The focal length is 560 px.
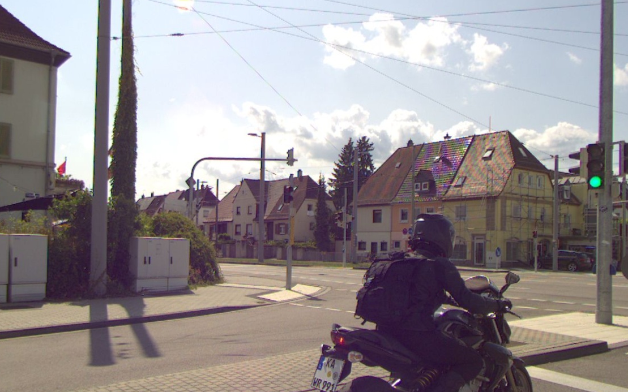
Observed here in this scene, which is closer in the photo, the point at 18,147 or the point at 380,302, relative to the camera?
the point at 380,302

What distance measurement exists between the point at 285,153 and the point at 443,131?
37100 millimetres

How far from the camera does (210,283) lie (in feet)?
54.2

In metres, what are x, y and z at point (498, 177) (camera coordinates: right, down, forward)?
(16.40, -1.50, 53.32)

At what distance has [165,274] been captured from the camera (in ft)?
50.4

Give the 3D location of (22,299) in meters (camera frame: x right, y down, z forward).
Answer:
(-6.56, 2.23, 11.73)

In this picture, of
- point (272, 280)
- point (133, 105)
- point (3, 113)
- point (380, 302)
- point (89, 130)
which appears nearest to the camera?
point (380, 302)

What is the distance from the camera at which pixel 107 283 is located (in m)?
13.4

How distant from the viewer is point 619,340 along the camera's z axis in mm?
8514

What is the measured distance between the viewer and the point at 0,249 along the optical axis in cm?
1150

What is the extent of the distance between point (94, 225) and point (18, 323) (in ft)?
15.2

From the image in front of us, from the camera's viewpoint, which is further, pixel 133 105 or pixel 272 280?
pixel 272 280

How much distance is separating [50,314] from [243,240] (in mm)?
64735

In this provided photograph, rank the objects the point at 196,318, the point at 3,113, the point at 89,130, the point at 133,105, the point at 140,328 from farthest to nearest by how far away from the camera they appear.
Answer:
the point at 3,113 > the point at 133,105 > the point at 89,130 > the point at 196,318 > the point at 140,328

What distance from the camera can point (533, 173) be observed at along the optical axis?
185ft

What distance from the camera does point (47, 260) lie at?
42.0ft

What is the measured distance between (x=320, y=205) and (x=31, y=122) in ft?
142

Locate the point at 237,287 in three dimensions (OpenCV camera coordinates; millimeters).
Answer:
(-2212, 2517, 15784)

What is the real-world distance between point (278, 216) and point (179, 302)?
64.2 meters

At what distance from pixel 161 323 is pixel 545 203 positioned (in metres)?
54.3

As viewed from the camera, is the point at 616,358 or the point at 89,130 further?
the point at 89,130

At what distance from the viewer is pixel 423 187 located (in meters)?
59.0

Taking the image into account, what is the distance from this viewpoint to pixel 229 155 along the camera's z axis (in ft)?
90.6
